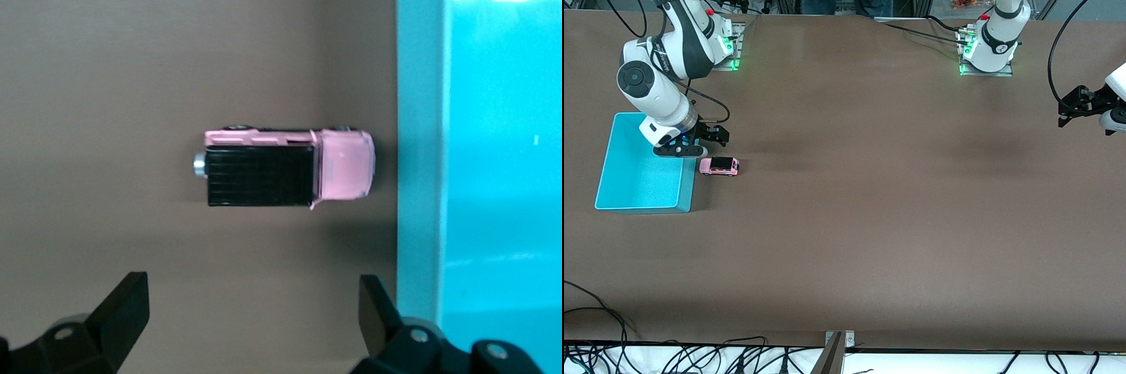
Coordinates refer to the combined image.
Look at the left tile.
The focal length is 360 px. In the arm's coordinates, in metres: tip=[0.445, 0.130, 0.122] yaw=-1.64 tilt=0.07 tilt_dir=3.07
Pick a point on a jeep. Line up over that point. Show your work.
Jeep: pixel (288, 167)
Going straight down, the gripper lands at: (265, 198)
Gap right in the picture ≈ 0.018 m
Gap up in the picture ≈ 0.035 m
Picture right, in the arm's axes = (cos(yaw), sin(yaw)) = (cos(-1.64), sin(-1.64)) = (-0.069, -0.998)
Picture up, in the arm's axes = (-sin(yaw), cos(yaw)) = (0.998, -0.069)
Move = gap right × picture right + gap up × picture up = 0.018 × (-0.069, -0.998) + 0.035 × (0.998, -0.069) = (0.034, -0.020) m
Goal = tip + move = (0.445, 0.130) + (0.034, -0.020) = (0.479, 0.110) m
Length of the move = √(0.034² + (-0.020)²) = 0.039 m
Lined up already (within 0.02 m)? 0.039 ≥ 0.02, so no
